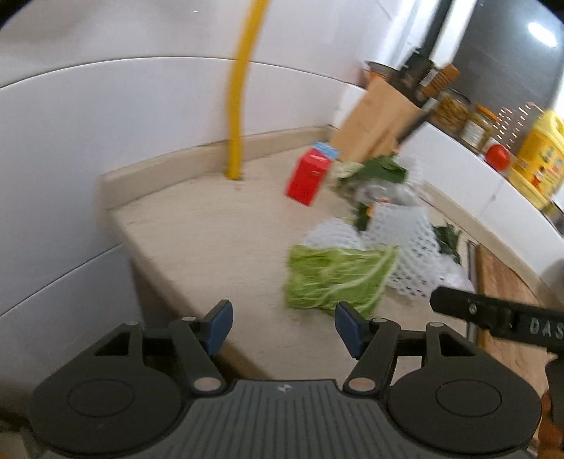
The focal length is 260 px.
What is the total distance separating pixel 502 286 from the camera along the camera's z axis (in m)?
0.362

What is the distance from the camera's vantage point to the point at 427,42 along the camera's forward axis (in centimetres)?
51.5

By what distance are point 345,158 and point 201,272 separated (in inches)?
17.34

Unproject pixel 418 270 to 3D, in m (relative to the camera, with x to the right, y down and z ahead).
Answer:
(0.158, 0.034, 0.276)

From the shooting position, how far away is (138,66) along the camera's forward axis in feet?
0.636

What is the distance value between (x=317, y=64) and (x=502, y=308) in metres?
0.511

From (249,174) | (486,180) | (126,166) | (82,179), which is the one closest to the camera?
(82,179)

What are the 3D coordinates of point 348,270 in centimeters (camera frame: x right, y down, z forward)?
(6.5, 2.9, 25.5)

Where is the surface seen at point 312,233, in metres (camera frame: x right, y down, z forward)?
(0.034, -0.009, 0.305)

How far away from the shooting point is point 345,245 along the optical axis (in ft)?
0.939

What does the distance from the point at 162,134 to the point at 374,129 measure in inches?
16.31

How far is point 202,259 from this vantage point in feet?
0.843

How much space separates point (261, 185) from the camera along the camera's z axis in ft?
1.284

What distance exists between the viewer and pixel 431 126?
0.510 metres

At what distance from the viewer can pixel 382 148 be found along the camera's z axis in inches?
19.41

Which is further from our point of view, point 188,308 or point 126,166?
point 126,166

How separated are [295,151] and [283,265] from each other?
33.2cm

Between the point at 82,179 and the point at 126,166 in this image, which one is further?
the point at 126,166

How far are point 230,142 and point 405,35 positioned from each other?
2.276 feet

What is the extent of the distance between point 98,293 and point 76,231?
4.85 inches

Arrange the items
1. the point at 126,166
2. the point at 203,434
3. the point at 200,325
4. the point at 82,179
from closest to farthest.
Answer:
1. the point at 203,434
2. the point at 200,325
3. the point at 82,179
4. the point at 126,166

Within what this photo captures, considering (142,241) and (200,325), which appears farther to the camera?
(142,241)

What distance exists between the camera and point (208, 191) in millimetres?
342
